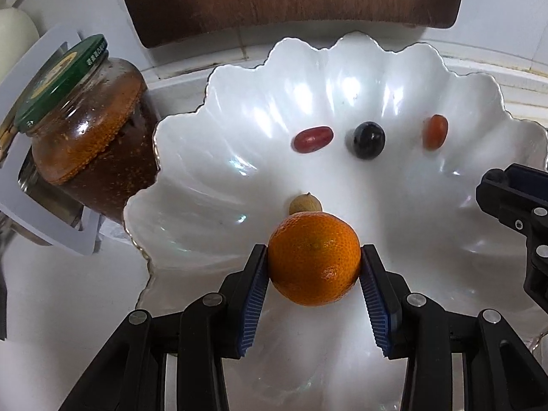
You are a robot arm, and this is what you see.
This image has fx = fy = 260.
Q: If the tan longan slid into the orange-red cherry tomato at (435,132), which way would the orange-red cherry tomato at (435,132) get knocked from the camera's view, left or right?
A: right
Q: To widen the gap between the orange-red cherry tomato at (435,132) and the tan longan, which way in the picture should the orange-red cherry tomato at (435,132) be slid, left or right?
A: right
